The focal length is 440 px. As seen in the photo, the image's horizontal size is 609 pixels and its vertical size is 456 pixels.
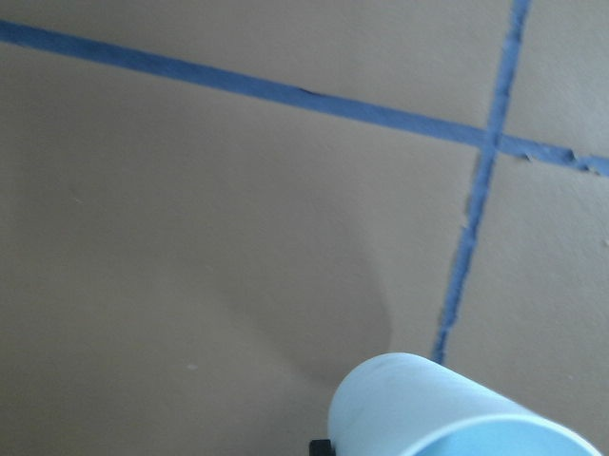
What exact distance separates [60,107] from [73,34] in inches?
1.37

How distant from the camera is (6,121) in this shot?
8.14 inches

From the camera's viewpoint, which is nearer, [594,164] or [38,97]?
[38,97]

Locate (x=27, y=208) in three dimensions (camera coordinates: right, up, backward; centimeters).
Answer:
(-13.2, 1.1, -21.0)

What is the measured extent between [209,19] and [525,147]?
17.4cm

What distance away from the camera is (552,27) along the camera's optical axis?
0.232m

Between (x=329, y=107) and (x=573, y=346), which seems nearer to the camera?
(x=329, y=107)

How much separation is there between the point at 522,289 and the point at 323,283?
110mm

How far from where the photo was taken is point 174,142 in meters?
0.215

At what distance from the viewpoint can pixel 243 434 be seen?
0.228m

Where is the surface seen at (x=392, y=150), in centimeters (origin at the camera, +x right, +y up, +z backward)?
(4.5, 4.1, -22.7)

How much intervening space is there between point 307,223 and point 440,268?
7.4 cm

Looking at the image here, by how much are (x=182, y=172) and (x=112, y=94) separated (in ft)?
0.159

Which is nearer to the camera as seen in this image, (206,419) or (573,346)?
(206,419)

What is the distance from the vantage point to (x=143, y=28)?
0.210 m

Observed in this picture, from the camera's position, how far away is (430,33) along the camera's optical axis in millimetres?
225

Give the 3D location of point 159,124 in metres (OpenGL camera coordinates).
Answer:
(-0.070, 0.051, -0.214)

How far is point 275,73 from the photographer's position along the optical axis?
218 mm

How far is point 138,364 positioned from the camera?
0.722 ft

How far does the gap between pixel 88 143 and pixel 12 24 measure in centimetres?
6.4

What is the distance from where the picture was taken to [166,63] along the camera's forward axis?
212mm
